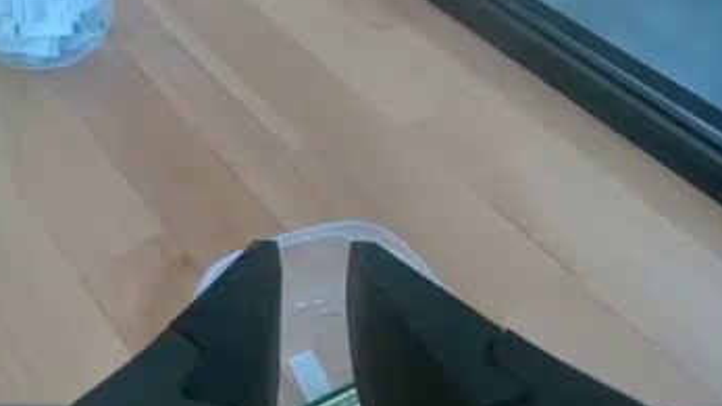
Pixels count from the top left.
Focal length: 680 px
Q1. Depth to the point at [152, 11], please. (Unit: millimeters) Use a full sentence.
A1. The depth of the point at [152, 11] is 430 mm.

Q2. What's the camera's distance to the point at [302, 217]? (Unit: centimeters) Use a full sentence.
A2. The estimated depth of the point at [302, 217] from the camera is 33.5 cm.

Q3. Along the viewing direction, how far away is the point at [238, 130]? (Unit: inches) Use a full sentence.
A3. The point at [238, 130] is at a depth of 14.5 in.

